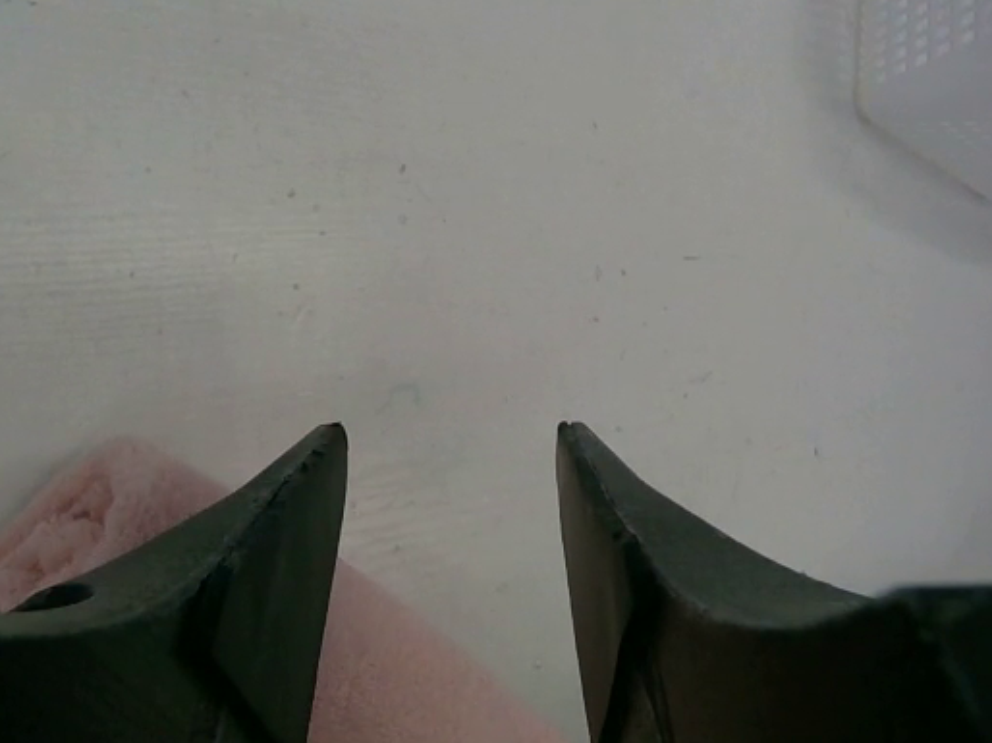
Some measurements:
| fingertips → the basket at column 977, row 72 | 38cm. |
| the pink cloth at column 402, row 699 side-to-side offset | Left 2cm. |
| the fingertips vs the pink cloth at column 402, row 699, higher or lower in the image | Higher. |
